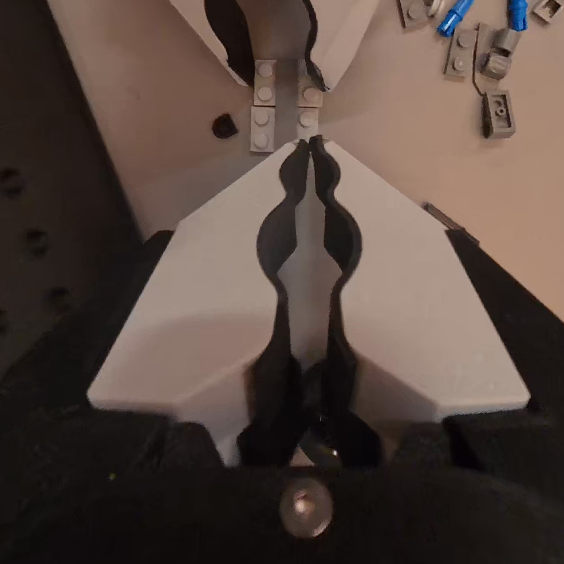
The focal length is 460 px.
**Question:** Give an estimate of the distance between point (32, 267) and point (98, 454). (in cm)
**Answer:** I get 12.0 centimeters.

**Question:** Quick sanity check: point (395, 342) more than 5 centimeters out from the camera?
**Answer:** yes

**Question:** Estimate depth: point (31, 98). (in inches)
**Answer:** Roughly 5.8 inches.

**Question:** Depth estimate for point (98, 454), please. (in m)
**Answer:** The depth is 0.065 meters.

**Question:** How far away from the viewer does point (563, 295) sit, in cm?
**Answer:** Estimated at 17.4 centimeters.

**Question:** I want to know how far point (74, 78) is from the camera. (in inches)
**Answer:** I'd say 6.2 inches.

